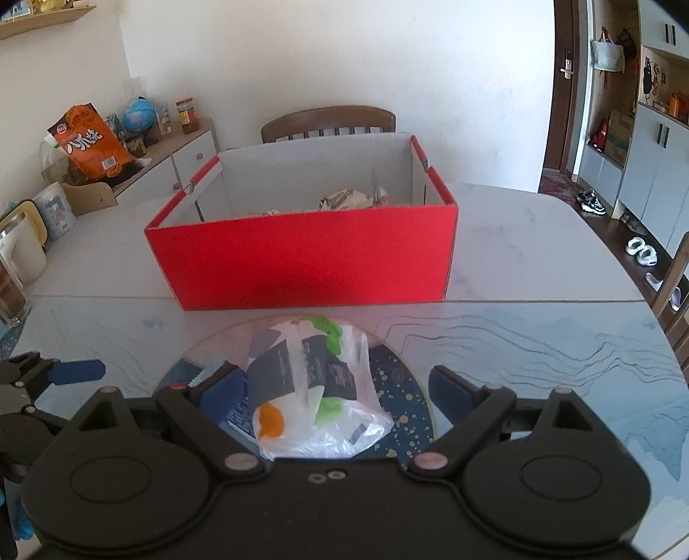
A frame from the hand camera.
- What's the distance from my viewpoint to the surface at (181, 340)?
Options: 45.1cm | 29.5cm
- 29.5cm
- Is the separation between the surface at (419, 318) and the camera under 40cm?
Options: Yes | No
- Yes
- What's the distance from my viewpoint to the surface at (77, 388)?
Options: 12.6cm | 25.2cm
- 25.2cm
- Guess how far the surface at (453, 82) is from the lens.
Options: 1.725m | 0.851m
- 0.851m
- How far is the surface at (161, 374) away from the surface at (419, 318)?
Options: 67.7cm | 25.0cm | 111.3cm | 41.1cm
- 25.0cm
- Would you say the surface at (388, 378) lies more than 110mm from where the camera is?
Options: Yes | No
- Yes
